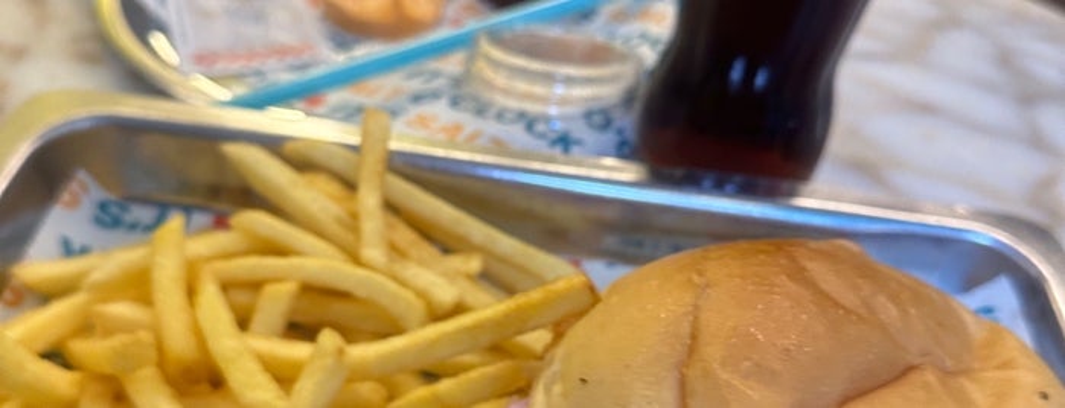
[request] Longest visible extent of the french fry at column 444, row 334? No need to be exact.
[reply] 86 millimeters
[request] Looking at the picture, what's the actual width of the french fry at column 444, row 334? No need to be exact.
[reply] 9 millimeters
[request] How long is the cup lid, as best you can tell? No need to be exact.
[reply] 59 millimeters
